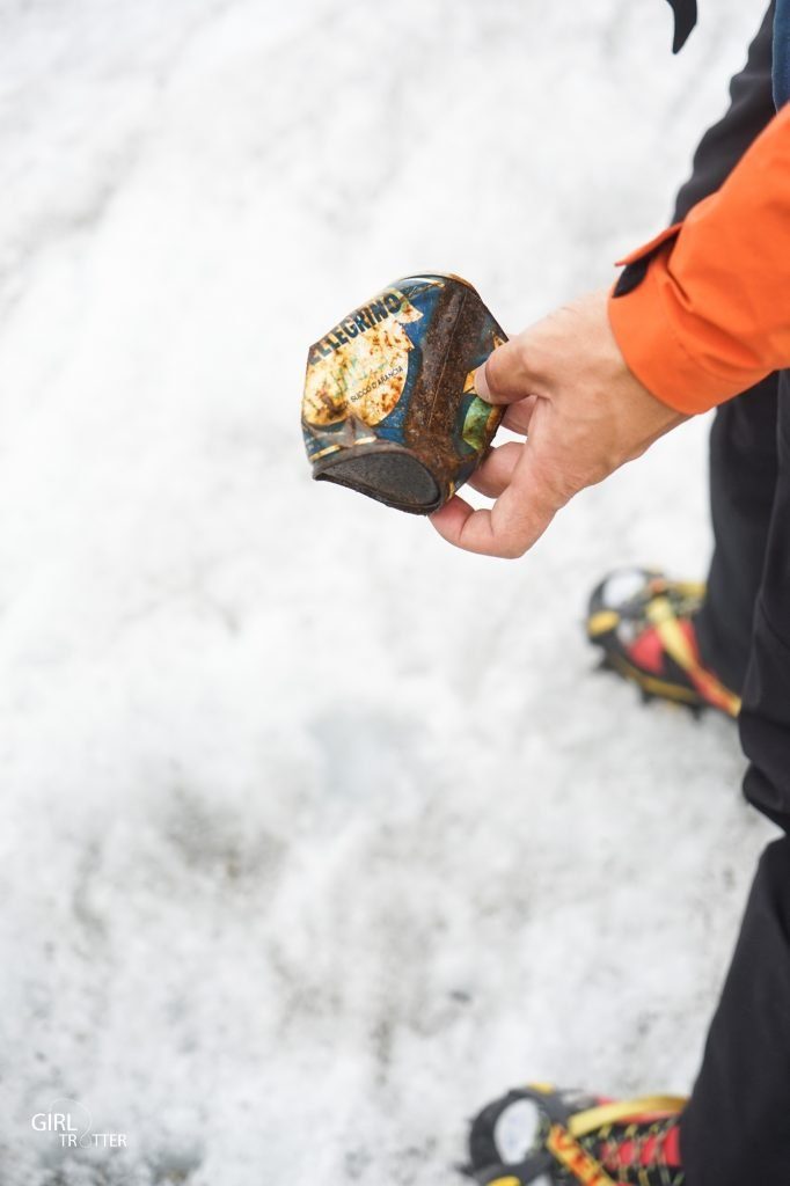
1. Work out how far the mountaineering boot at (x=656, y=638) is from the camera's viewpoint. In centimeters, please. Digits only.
113.7
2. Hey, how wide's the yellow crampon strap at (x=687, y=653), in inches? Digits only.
0.7
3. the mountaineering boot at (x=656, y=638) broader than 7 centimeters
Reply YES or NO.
YES
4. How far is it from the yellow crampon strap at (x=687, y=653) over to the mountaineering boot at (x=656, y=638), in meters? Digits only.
0.028
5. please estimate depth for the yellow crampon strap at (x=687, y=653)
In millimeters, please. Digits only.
1125
